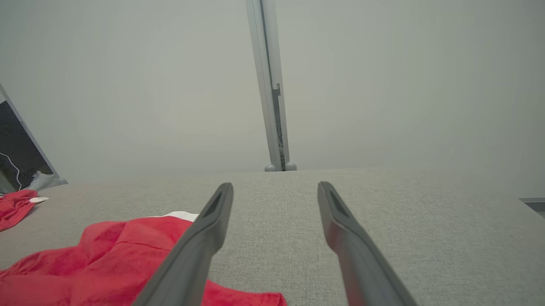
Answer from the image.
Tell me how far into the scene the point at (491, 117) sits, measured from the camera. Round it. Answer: The point at (491, 117) sits about 22 in away.
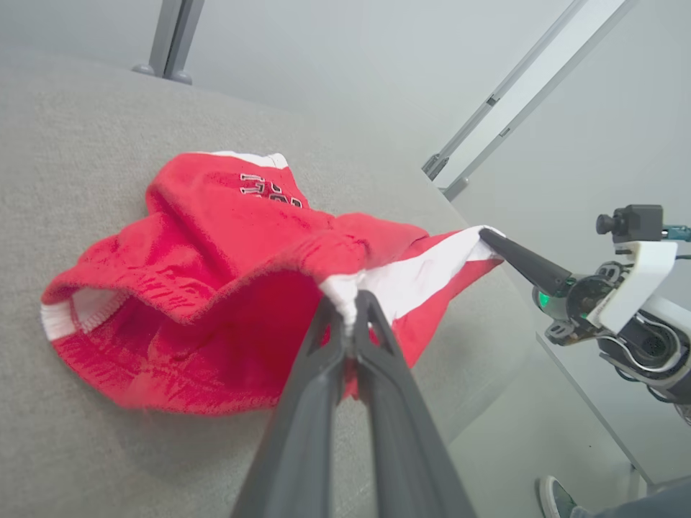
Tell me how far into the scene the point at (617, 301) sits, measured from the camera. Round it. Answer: The point at (617, 301) sits about 10 in away.
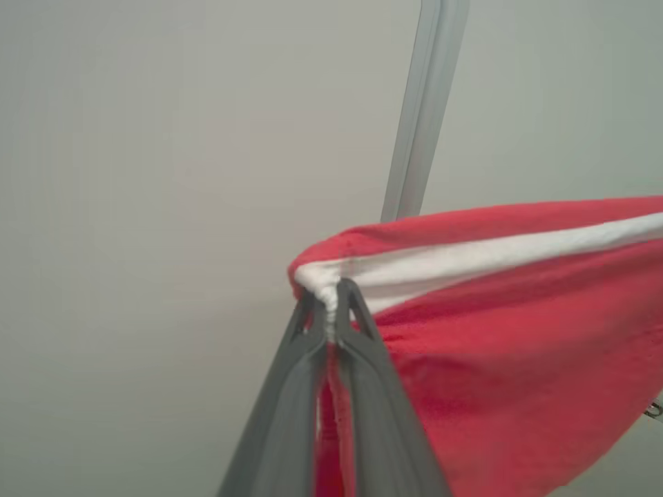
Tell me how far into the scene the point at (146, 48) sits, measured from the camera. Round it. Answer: The point at (146, 48) sits about 10 in away.
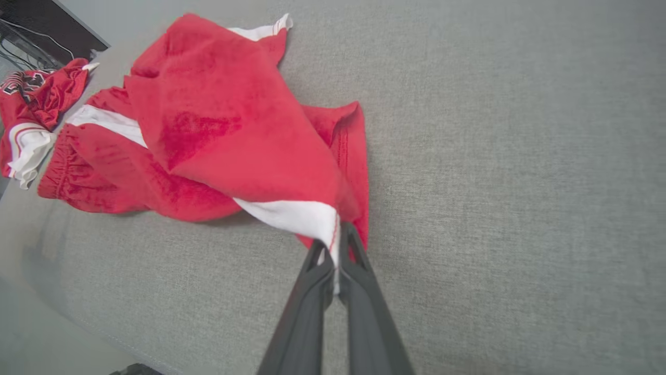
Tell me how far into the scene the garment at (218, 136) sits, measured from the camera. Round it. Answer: The garment at (218, 136) sits about 7 in away.
